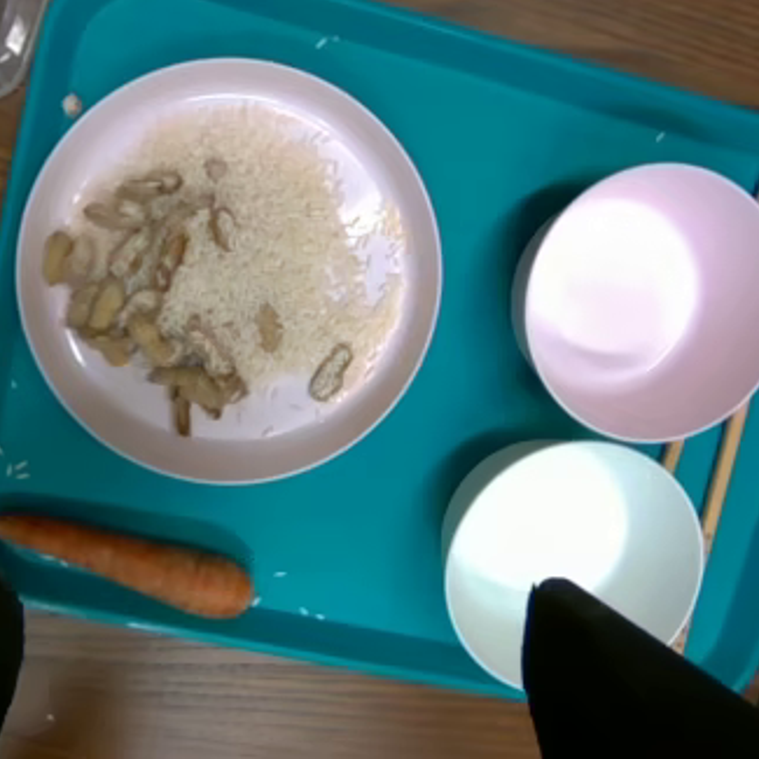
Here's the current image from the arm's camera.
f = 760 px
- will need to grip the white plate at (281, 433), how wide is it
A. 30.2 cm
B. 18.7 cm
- B
